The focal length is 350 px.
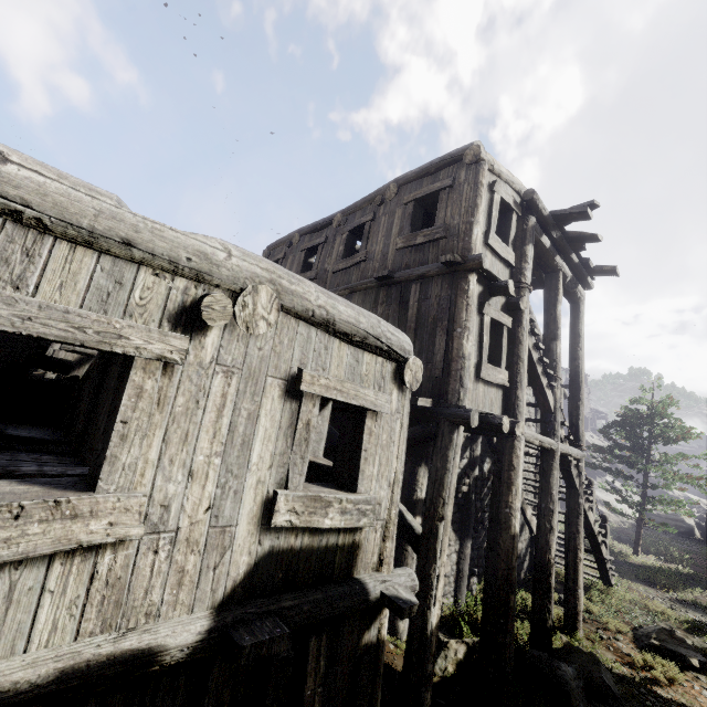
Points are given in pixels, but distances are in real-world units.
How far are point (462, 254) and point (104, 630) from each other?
6953mm

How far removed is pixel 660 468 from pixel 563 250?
1491 cm

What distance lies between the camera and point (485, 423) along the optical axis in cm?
656

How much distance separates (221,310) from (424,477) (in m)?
7.32

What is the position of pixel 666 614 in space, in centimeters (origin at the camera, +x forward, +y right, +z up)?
(1173, 1039, -867)

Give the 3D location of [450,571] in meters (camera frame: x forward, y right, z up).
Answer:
(9.35, 2.56, -5.77)

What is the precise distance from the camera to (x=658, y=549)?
19.0 meters

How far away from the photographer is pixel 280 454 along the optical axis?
3219 millimetres

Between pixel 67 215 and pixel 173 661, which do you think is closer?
pixel 67 215

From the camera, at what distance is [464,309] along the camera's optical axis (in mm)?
6504

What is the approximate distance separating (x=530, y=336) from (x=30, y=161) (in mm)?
8827

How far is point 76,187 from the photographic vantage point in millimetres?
2287

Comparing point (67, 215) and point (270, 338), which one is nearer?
point (67, 215)

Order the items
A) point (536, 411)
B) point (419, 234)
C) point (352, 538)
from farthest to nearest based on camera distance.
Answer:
point (536, 411), point (419, 234), point (352, 538)

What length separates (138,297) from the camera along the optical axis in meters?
2.52

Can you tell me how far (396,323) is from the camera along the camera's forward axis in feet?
24.7

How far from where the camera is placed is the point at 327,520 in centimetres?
347

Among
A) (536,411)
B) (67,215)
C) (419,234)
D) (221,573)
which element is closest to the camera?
(67,215)

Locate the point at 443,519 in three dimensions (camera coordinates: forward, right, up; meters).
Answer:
(5.55, 1.41, -2.61)

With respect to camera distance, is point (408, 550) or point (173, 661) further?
point (408, 550)

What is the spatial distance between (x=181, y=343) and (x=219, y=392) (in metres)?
0.50

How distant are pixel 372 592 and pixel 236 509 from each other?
77.1 inches

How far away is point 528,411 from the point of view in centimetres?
1355
